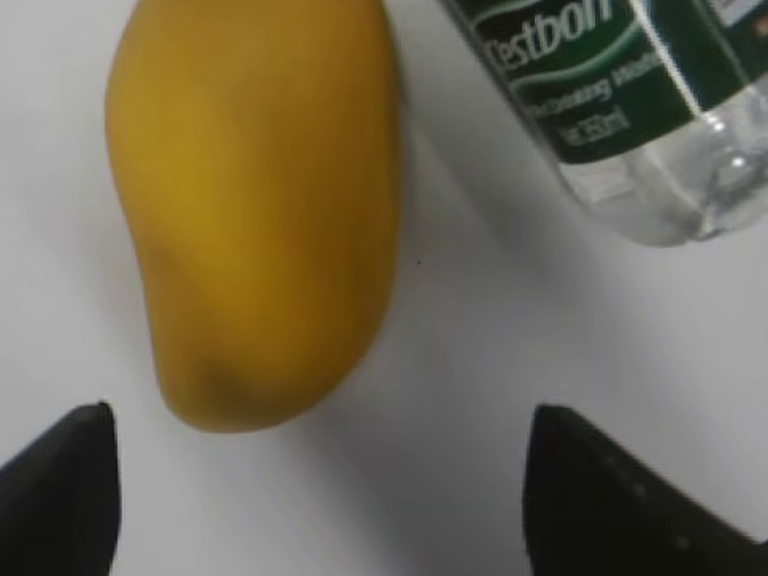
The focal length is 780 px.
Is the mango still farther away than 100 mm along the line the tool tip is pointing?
Nope.
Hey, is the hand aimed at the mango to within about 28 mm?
Nope.
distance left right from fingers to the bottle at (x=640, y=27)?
Right by 61 mm.
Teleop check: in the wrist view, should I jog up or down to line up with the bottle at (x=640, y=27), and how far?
Up by 62 mm.
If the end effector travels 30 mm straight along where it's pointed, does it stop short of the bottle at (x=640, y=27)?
Yep.
